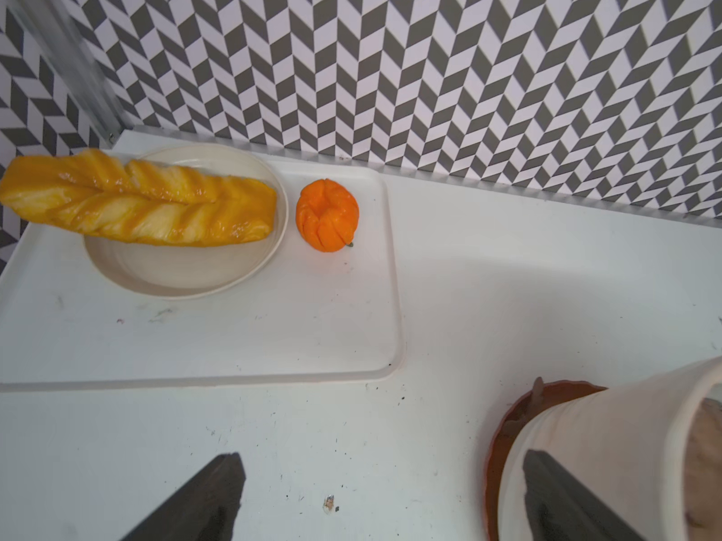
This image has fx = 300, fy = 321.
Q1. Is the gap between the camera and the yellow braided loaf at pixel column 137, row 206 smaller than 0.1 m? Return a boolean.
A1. false

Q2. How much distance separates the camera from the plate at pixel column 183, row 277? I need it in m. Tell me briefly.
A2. 0.308 m or so.

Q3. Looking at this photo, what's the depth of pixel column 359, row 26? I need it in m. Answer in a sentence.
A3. I'd say 0.336 m.

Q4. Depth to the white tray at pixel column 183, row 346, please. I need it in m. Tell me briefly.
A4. Looks like 0.287 m.

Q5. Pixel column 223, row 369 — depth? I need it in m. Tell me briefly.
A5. Maybe 0.281 m.

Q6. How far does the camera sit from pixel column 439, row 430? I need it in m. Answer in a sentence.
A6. I'd say 0.279 m.

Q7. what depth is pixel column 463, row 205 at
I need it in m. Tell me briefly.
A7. Around 0.421 m.

